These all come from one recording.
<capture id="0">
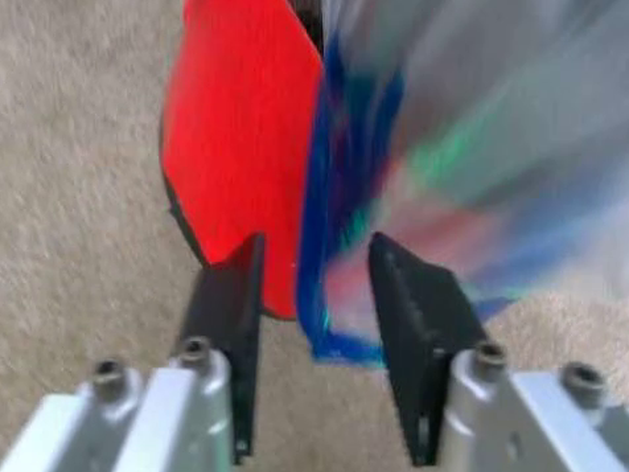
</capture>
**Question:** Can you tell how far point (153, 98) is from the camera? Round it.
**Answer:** About 18 inches from the camera.

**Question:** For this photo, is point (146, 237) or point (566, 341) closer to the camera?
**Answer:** Point (146, 237) is nearer the lens.

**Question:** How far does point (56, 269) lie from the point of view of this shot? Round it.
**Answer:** It's about 14 inches away.

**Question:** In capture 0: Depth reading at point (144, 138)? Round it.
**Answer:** 17 inches from the camera.

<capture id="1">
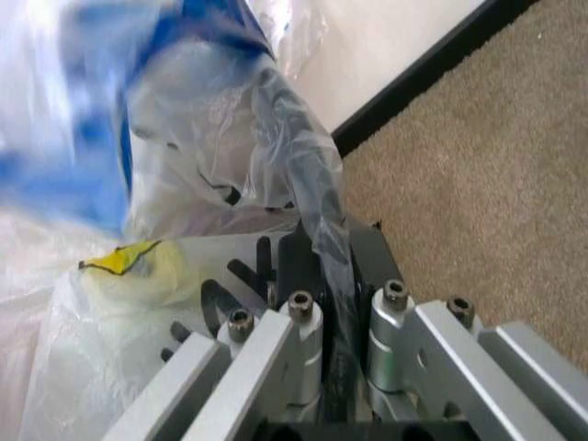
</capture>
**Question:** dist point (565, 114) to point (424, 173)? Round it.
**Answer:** Best guess: 7 inches.

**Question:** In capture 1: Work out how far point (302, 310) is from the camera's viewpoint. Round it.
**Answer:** It's 3 inches away.

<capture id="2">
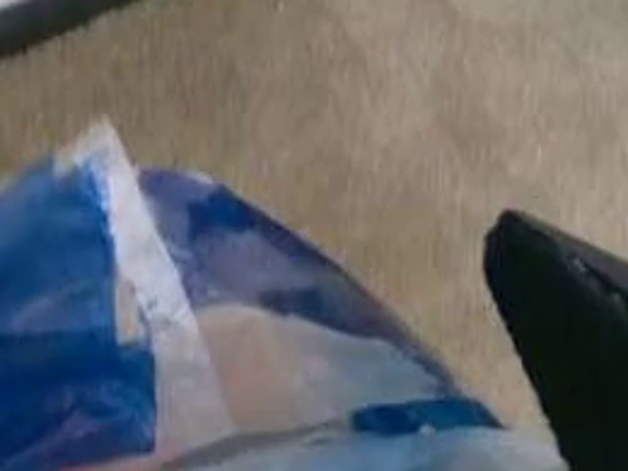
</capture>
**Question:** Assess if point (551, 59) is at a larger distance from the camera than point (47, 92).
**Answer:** Yes

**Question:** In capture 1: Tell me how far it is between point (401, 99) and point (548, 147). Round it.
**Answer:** Approximately 8 inches.

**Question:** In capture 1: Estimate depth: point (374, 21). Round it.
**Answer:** It's about 16 inches away.

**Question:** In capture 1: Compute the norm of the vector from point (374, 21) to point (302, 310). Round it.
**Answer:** I get 16 inches.

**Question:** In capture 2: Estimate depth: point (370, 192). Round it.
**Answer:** Somewhere near 27 inches.

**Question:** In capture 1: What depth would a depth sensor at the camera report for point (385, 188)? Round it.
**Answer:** 19 inches, roughly.

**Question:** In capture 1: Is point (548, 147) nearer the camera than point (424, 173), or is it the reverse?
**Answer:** Should be point (548, 147).

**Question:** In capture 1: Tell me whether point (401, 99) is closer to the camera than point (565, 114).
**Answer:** No

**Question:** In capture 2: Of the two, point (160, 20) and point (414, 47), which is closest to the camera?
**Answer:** Point (160, 20) is closest.

